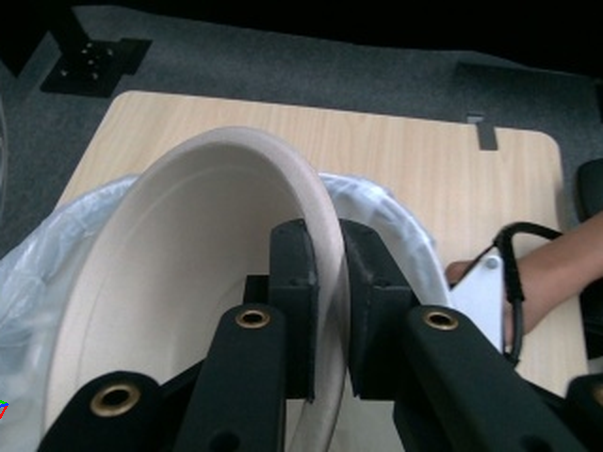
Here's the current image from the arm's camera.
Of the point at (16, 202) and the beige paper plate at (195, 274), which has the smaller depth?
The beige paper plate at (195, 274).
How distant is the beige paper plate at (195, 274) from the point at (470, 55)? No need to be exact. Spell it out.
One hundred fifty-eight centimetres.
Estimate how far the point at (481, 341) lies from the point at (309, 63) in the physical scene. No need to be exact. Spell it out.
One hundred fifty-nine centimetres.
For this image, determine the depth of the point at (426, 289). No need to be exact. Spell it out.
Nineteen centimetres.
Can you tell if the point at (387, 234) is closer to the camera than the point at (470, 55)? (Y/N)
Y.
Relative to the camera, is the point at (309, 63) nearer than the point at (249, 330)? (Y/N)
N.
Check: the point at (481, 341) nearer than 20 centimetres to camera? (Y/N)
Y.
